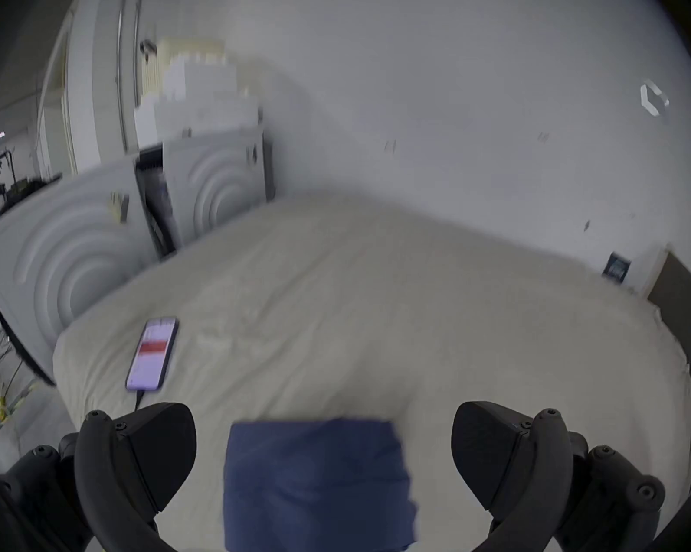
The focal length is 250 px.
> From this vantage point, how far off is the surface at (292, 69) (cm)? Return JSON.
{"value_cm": 90.1}
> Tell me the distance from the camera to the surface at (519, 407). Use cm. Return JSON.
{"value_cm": 32.6}
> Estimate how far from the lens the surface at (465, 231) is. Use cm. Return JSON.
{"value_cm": 94.7}
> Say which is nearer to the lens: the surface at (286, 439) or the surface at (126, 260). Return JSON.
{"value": "surface at (286, 439)"}
